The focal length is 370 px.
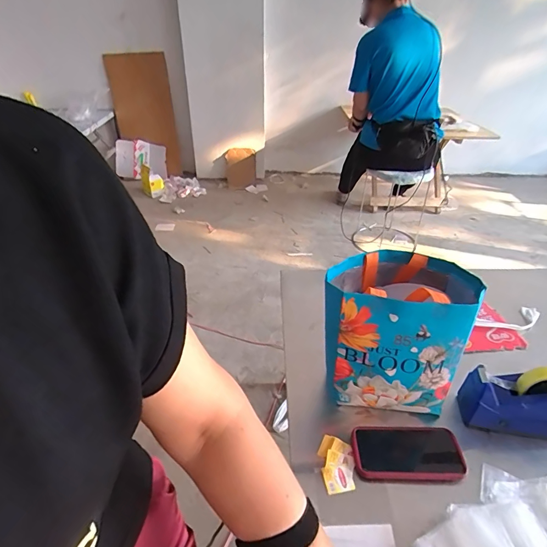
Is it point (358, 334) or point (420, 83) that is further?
point (420, 83)

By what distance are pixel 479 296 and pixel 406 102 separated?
134.3 cm

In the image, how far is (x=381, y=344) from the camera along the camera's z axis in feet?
1.941

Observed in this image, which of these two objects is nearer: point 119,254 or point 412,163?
point 119,254

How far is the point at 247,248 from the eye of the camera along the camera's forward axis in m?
2.026

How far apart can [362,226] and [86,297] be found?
219.6 cm

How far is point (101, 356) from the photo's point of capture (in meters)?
0.218

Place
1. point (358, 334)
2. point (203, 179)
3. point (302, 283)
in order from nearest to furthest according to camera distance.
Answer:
1. point (358, 334)
2. point (302, 283)
3. point (203, 179)

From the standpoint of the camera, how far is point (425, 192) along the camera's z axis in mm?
2498

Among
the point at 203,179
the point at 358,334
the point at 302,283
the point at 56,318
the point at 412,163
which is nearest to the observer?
the point at 56,318

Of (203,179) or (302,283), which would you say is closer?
(302,283)

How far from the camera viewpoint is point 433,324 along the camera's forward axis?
0.561 meters

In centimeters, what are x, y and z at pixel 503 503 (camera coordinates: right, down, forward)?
(33.5, 33.5, 53.8)

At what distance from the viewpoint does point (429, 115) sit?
1662 millimetres

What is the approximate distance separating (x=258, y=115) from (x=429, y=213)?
1364mm

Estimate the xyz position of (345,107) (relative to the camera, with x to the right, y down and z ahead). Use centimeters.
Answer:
(46.5, -106.6, 238.0)

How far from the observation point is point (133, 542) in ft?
1.119

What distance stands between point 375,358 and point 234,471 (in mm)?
349

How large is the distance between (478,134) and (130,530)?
8.082ft

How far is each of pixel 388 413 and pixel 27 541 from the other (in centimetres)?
61.2

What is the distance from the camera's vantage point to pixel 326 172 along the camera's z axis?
9.322 ft

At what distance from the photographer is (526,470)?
0.607 metres

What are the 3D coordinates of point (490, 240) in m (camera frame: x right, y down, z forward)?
(1.297, -0.195, 2.208)
